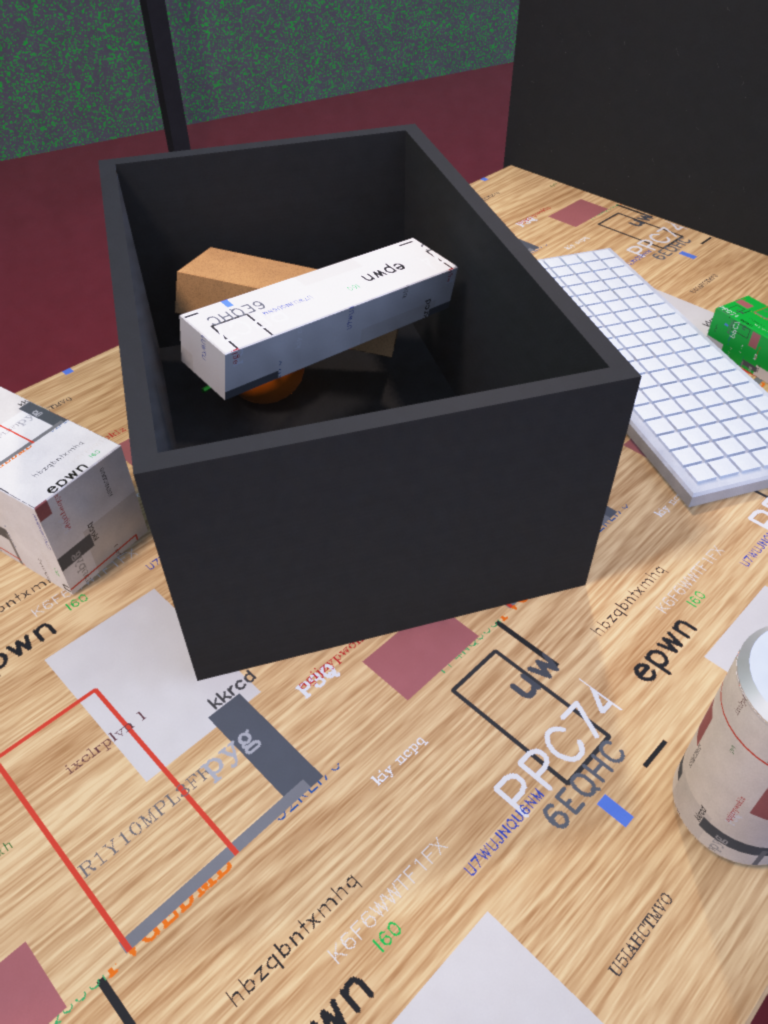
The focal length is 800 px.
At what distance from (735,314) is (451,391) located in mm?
262

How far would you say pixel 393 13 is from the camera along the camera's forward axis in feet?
10.70

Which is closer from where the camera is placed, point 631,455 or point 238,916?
point 238,916

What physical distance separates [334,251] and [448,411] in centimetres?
38.0

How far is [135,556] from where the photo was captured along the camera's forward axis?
557 millimetres

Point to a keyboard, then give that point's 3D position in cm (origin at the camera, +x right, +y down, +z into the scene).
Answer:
(681, 383), at (25.1, -10.8, 67.2)

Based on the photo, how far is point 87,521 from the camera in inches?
20.35

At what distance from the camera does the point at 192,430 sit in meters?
0.65

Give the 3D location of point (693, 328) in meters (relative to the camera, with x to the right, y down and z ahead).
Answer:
(0.284, -0.169, 0.732)

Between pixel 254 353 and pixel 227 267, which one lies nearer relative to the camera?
pixel 254 353

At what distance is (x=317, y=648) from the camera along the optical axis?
19.58 inches

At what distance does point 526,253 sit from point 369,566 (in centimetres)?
22.7

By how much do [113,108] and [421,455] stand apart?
3.13 metres

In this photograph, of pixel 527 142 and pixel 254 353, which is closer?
pixel 254 353

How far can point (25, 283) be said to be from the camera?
2267mm

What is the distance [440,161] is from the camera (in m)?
0.62

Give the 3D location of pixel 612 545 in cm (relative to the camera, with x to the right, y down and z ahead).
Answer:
(16.1, 2.4, 56.1)

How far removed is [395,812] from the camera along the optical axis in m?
0.43
